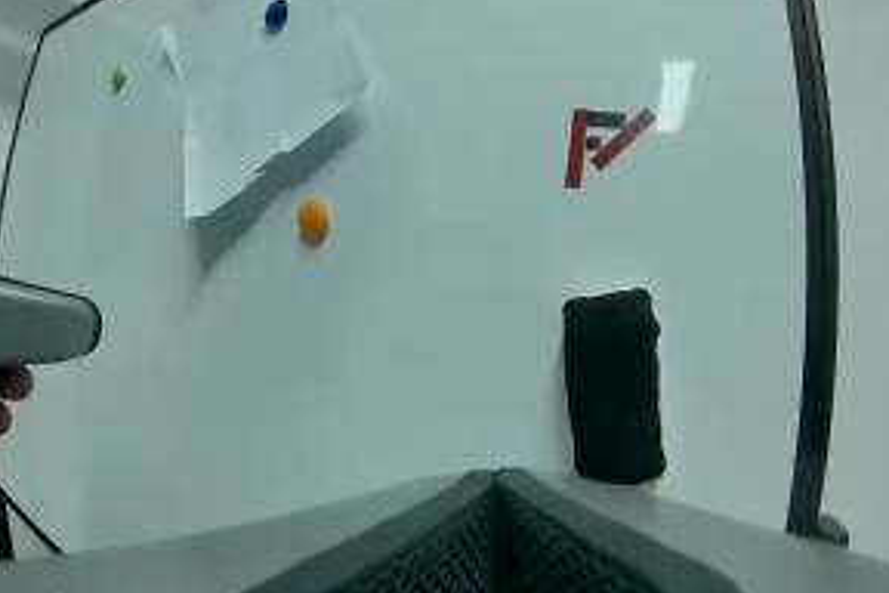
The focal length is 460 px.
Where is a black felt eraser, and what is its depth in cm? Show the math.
Position in the image: (606, 328)
Endpoints: (566, 389), (655, 385)
Size in the image = sqrt((655 - 566)^2 + (389 - 385)^2) = 89 px
Real size ≈ 5.2 cm
Distance from the camera = focal length * real size / size in the image = 460 * 5.2 / 89 = 26.9 cm
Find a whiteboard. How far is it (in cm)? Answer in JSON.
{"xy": [263, 375], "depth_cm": 37.2}
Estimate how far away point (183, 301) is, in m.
0.416
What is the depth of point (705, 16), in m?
0.303
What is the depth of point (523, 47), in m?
0.342
